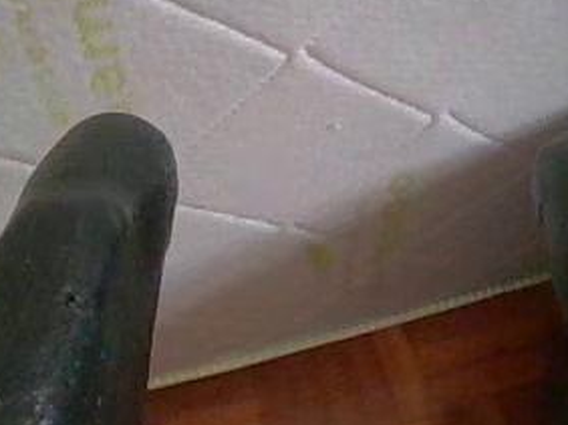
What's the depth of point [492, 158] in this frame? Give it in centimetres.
46.2 centimetres
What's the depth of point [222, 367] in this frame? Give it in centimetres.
64.6 centimetres
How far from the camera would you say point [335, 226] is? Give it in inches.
18.9 inches
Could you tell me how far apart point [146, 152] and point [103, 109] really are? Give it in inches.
9.3 inches
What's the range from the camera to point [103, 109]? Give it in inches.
12.6 inches
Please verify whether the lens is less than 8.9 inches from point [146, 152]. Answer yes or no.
yes
